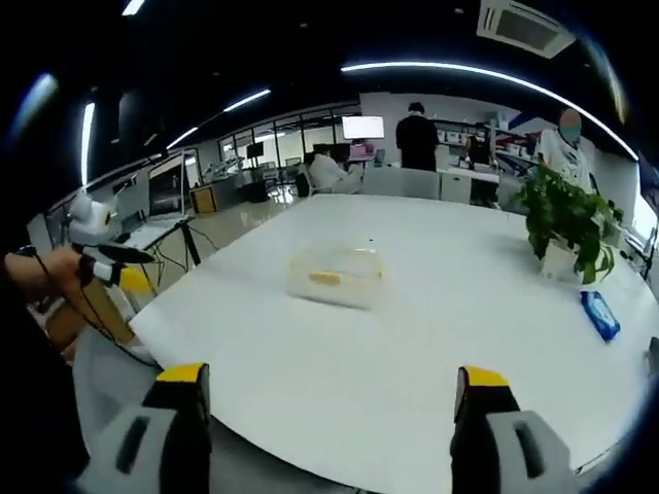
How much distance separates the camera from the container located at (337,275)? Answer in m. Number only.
0.400
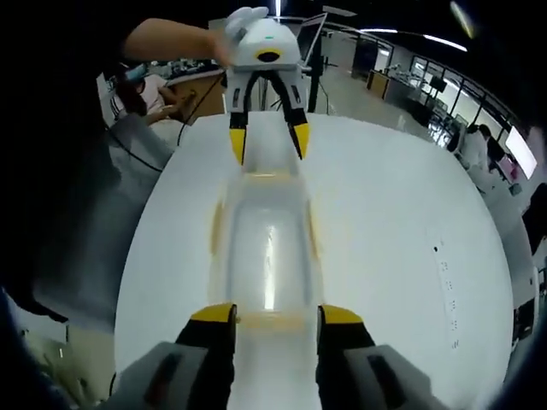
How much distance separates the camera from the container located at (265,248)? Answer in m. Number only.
0.258
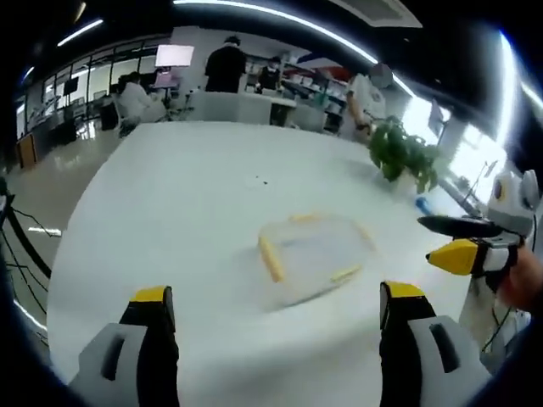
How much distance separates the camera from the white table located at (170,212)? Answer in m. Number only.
0.305
